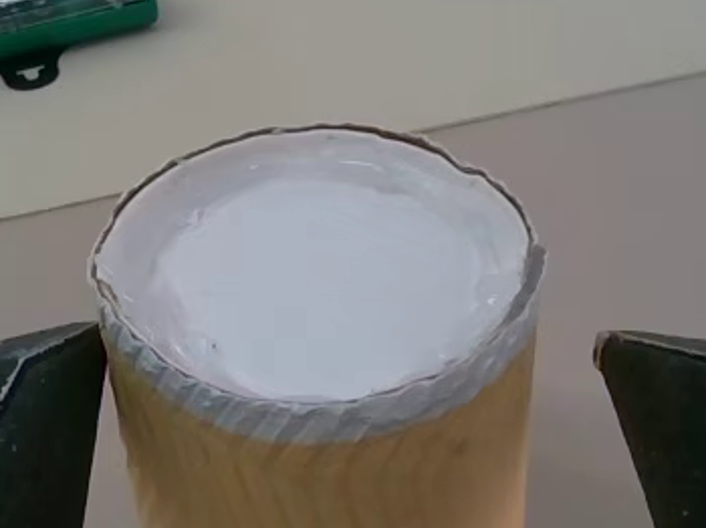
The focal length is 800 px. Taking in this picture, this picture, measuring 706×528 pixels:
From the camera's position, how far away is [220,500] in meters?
0.086

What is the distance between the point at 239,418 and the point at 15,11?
0.880 ft

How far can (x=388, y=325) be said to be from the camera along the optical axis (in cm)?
8.7

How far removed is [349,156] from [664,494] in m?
0.059

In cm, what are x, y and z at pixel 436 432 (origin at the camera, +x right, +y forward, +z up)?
(0.9, 8.3, -1.7)

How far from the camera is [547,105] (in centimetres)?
27.4

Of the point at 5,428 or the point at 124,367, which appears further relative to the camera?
the point at 124,367

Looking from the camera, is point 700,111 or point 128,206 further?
point 700,111

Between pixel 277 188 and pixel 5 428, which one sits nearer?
pixel 5 428

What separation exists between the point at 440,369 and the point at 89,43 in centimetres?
27.7

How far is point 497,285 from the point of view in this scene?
0.089 m

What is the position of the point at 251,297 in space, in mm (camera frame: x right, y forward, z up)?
(-12, 91, -4)

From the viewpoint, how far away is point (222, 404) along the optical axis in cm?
7.9

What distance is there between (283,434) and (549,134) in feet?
0.667

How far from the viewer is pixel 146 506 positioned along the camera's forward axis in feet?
0.327

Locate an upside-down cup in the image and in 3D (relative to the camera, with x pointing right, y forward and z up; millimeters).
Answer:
(321, 408), at (-3, 78, -14)

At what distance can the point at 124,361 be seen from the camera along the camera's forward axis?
8.9 cm

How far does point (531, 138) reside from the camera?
0.259m
